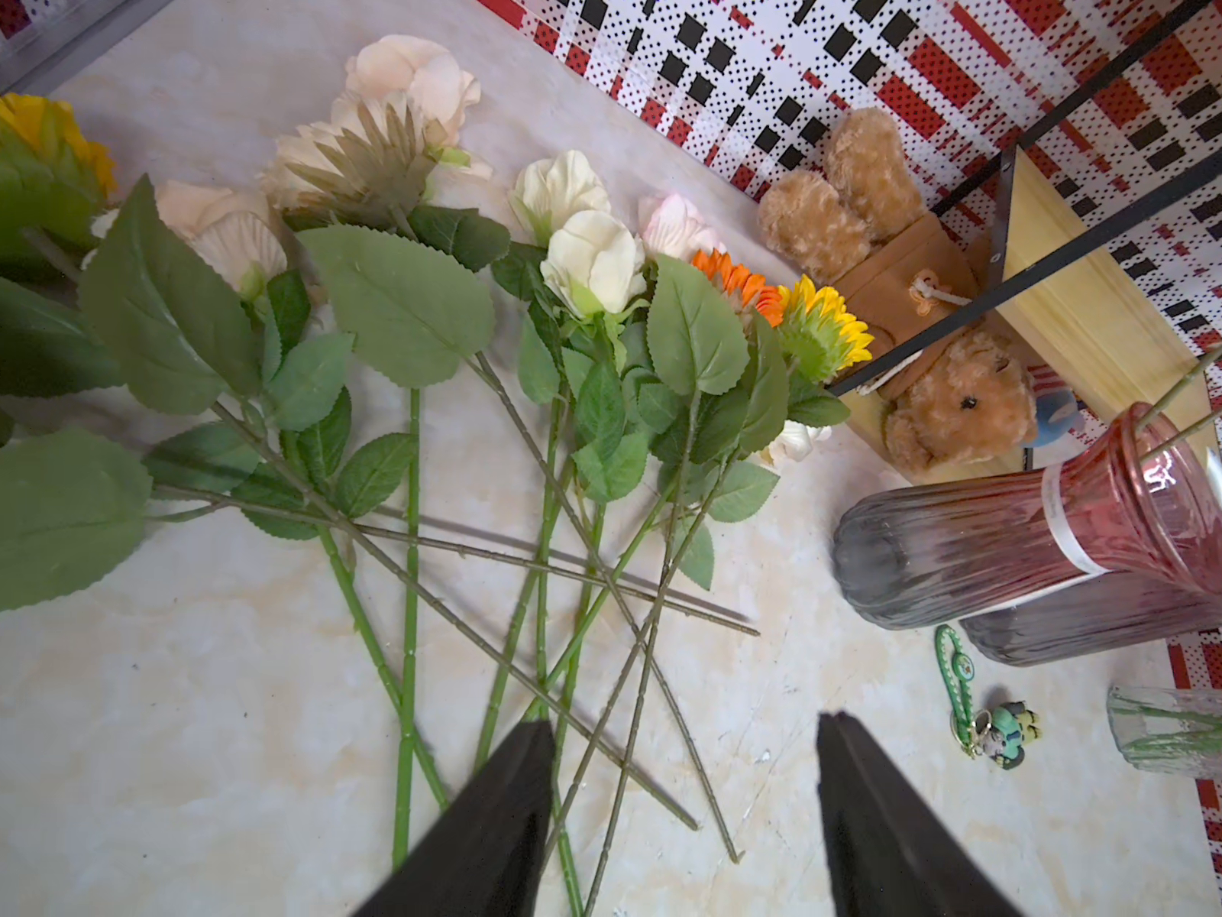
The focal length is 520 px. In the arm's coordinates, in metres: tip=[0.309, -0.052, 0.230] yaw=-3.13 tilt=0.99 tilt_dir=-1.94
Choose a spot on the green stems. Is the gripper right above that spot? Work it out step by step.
Green stems: at (411, 557)
Spot straight below the gripper: (475, 714)
Error right in the image ~ -0.045 m
Error up in the image ~ 0.071 m
Image right, in the arm's axes = (cos(yaw), sin(yaw)) = (cos(-3.13), sin(-3.13)) = (-1.000, -0.012)
Image up, in the arm's axes = (-sin(yaw), cos(yaw)) = (0.012, -1.000)
Move = error right * image right + error up * image up = -0.045 * (-1.000, -0.012) + 0.071 * (0.012, -1.000) = (0.046, -0.070) m
Target = tip + move = (0.309, -0.052) + (0.046, -0.070) = (0.355, -0.122) m
Distance to move = sqrt(0.046**2 + (-0.070)**2) = 0.084 m
Lined up (within 0.02 m)? 0.084 >= 0.02, so no
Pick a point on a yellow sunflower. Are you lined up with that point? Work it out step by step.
Yellow sunflower: at (827, 326)
Spot straight below the gripper: (475, 714)
Error right in the image ~ 0.197 m
Error up in the image ~ 0.246 m
Image right, in the arm's axes = (cos(yaw), sin(yaw)) = (cos(-3.13), sin(-3.13)) = (-1.000, -0.012)
Image up, in the arm's axes = (-sin(yaw), cos(yaw)) = (0.012, -1.000)
Move = error right * image right + error up * image up = 0.197 * (-1.000, -0.012) + 0.246 * (0.012, -1.000) = (-0.194, -0.248) m
Target = tip + move = (0.309, -0.052) + (-0.194, -0.248) = (0.115, -0.300) m
Distance to move = sqrt((-0.194)**2 + (-0.248)**2) = 0.315 m
Lined up (within 0.02 m)? 0.315 >= 0.02, so no
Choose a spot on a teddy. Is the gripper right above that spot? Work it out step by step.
Teddy: at (958, 396)
Spot straight below the gripper: (475, 714)
Error right in the image ~ 0.337 m
Error up in the image ~ 0.226 m
Image right, in the arm's axes = (cos(yaw), sin(yaw)) = (cos(-3.13), sin(-3.13)) = (-1.000, -0.012)
Image up, in the arm's axes = (-sin(yaw), cos(yaw)) = (0.012, -1.000)
Move = error right * image right + error up * image up = 0.337 * (-1.000, -0.012) + 0.226 * (0.012, -1.000) = (-0.334, -0.230) m
Target = tip + move = (0.309, -0.052) + (-0.334, -0.230) = (-0.025, -0.282) m
Distance to move = sqrt((-0.334)**2 + (-0.230)**2) = 0.406 m
Lined up (within 0.02 m)? 0.406 >= 0.02, so no
